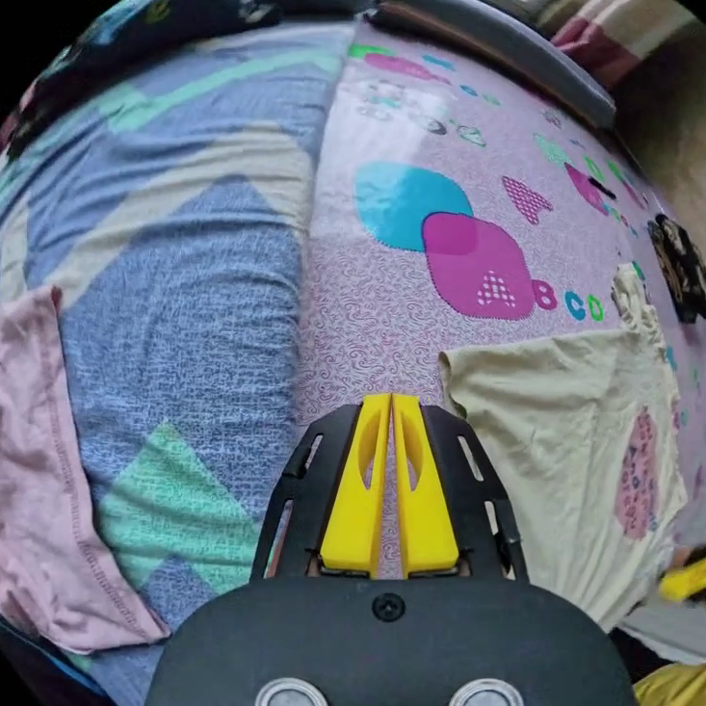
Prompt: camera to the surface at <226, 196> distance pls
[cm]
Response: 18.6 centimetres

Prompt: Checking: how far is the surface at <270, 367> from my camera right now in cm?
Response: 16.3 centimetres

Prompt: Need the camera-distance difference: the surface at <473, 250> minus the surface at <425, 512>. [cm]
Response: 22.4 centimetres

